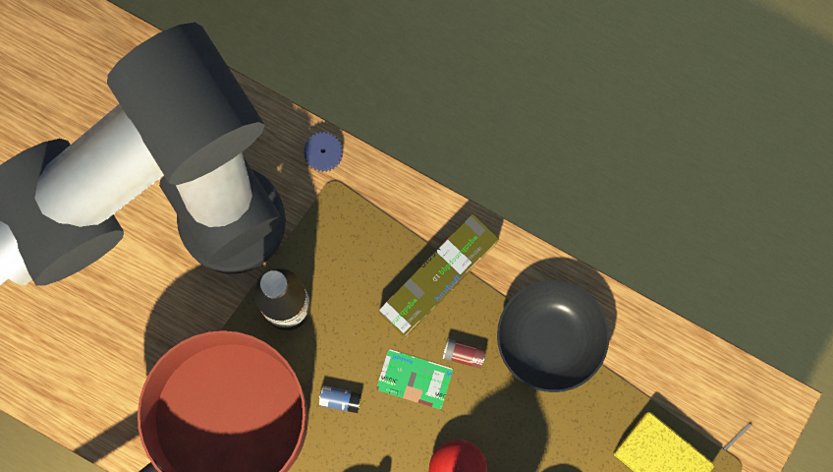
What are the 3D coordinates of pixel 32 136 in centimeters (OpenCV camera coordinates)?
(-49.6, -12.9, 217.9)

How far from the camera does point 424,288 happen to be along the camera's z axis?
2111mm

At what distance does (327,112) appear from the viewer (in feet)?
9.652

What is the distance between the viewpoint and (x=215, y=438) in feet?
6.932

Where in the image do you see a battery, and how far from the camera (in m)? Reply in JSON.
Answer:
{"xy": [340, 399], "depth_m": 2.100}

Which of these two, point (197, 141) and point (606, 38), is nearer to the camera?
point (197, 141)

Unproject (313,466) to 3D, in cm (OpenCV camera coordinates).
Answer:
(-12.9, 28.9, 211.2)

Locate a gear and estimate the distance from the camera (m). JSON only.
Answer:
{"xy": [319, 147], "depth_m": 2.160}

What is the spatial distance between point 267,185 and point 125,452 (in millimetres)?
381

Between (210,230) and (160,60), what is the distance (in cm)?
47.0

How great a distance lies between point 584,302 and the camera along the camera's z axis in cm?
212.3

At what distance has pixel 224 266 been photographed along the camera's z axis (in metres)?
2.119

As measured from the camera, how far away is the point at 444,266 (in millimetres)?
2116

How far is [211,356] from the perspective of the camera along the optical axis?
212.9cm

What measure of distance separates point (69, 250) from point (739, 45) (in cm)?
162.6

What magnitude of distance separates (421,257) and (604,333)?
252 mm

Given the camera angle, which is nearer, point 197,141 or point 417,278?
point 197,141

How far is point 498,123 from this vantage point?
2.941 m

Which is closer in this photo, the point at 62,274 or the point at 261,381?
the point at 62,274
